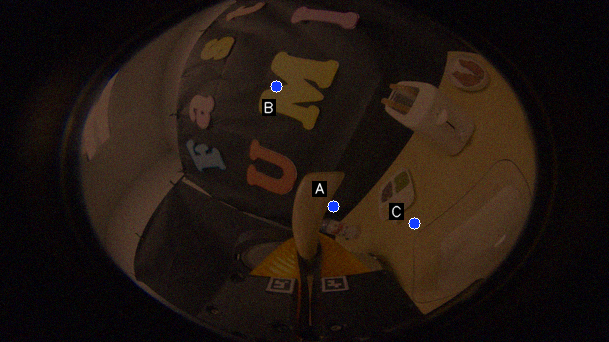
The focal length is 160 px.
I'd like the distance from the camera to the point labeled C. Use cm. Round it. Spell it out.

thirty-two centimetres

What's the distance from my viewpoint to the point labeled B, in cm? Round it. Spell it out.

fifty-six centimetres

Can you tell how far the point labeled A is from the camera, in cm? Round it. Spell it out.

eighty centimetres

